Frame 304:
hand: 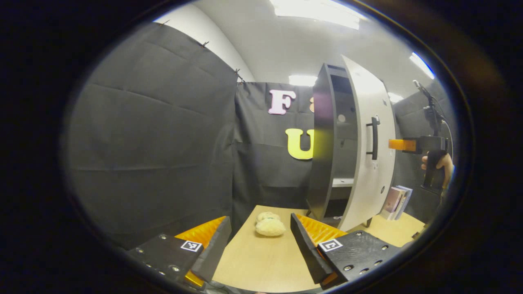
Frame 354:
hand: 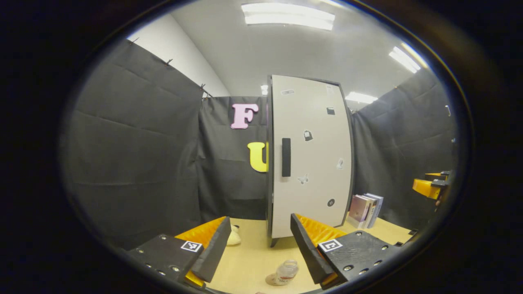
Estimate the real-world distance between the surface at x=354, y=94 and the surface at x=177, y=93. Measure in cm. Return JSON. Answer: {"result_cm": 355.1}
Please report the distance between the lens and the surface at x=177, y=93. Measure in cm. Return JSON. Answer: {"result_cm": 90.2}
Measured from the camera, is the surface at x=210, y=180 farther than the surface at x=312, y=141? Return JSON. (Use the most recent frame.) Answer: {"result": true}
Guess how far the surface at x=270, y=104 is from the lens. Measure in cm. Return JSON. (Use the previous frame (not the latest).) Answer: {"result_cm": 130.7}
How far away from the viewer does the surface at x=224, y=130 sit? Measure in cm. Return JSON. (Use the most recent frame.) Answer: {"result_cm": 125.6}
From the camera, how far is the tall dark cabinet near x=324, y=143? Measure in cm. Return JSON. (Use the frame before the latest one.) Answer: {"result_cm": 58.9}
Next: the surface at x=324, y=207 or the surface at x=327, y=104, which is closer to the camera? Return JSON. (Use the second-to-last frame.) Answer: {"result": "surface at x=324, y=207"}
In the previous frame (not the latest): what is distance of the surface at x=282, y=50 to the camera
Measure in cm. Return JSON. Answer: {"result_cm": 174.1}
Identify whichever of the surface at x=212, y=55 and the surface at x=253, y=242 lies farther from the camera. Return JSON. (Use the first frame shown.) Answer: {"result": "surface at x=212, y=55"}
